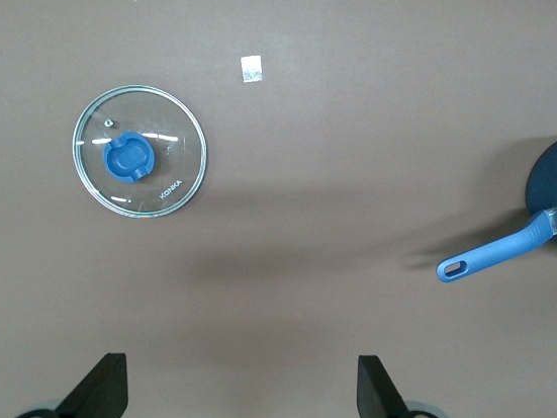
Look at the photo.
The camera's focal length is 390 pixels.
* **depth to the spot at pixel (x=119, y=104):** 49.2 centimetres
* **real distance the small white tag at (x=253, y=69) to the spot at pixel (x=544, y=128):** 40.1 centimetres
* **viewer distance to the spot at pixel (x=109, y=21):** 47.3 centimetres
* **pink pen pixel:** not visible
